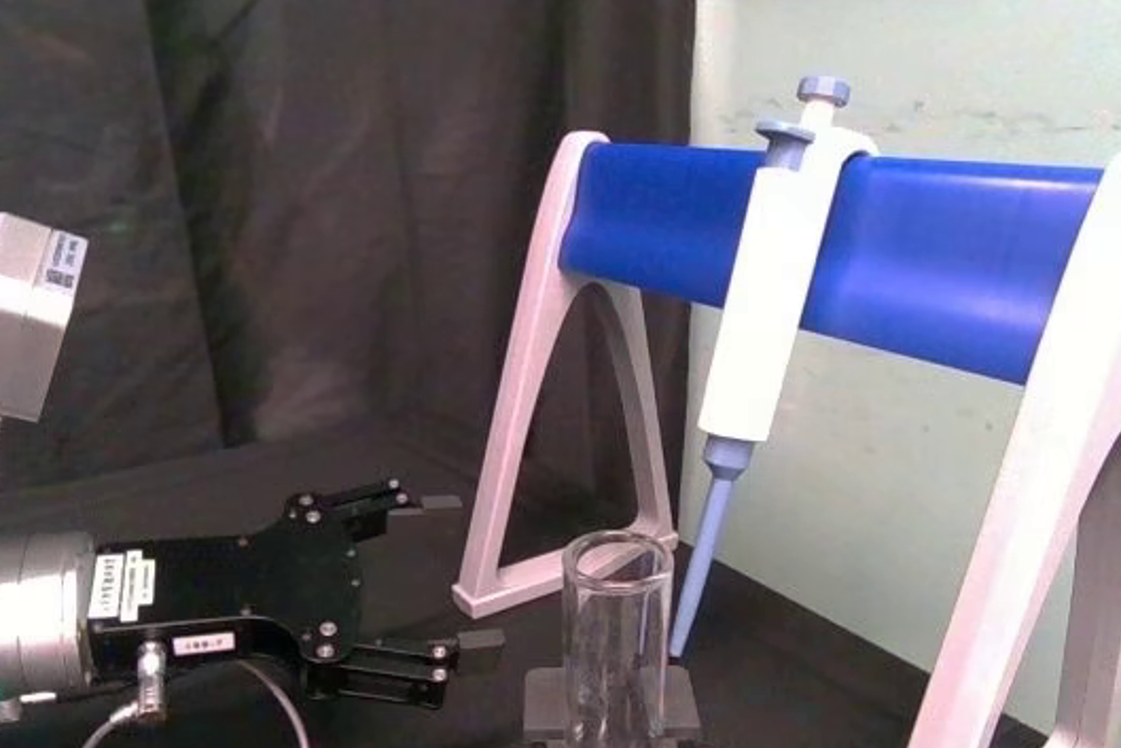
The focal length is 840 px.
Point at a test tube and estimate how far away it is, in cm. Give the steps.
Location: (617, 571)
Opposite edges: (566, 698), (662, 698)
Size in pixels = 662 − 566 = 96 px
True size ≈ 1.6 cm
Distance = focal length × true size ÷ size in pixels = 840 × 1.6 ÷ 96 = 14.0 cm
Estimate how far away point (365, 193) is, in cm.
72.4
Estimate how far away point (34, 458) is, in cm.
65.1
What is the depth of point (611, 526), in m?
0.618
